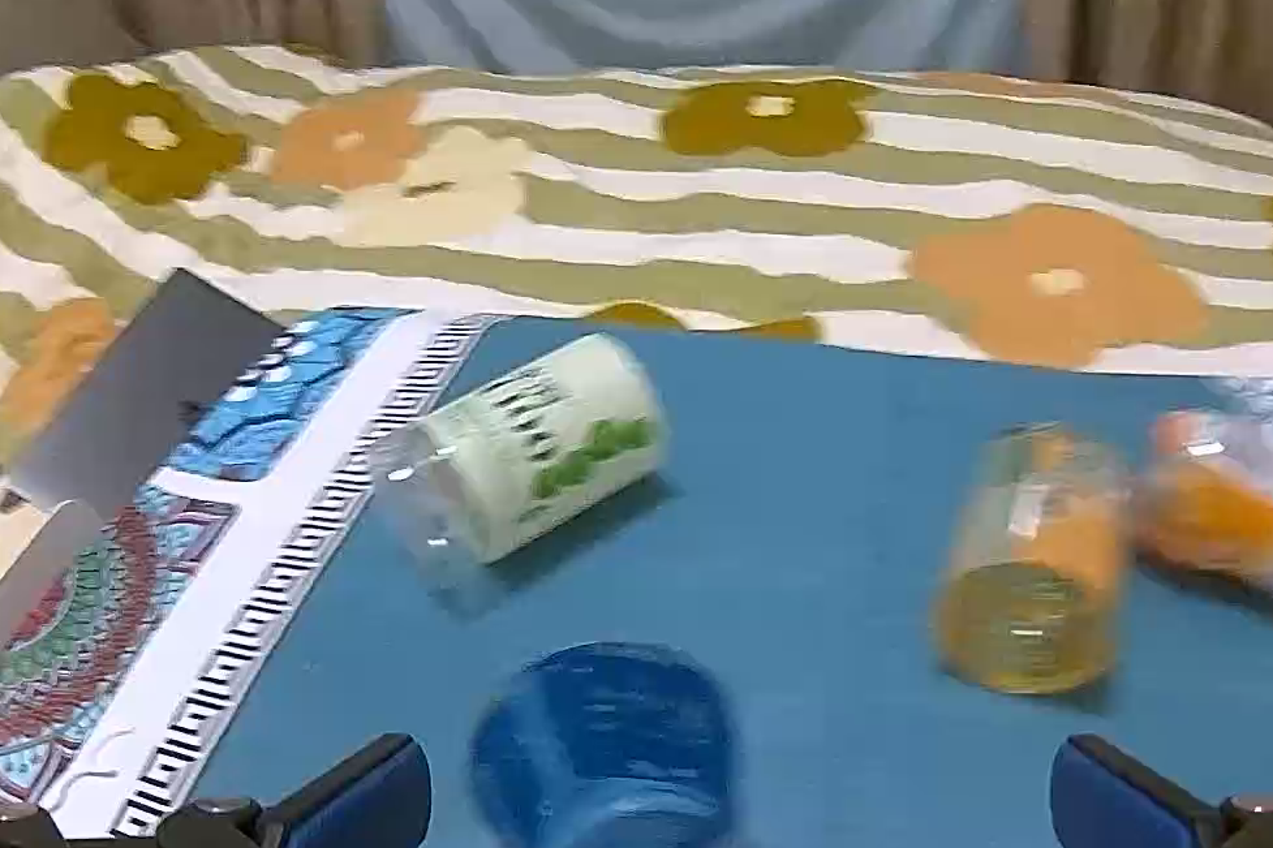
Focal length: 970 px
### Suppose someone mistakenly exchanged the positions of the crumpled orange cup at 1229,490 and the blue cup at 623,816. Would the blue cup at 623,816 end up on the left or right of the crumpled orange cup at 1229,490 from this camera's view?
Right

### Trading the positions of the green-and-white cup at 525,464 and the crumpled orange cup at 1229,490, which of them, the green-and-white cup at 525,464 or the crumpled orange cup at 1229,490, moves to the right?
The green-and-white cup

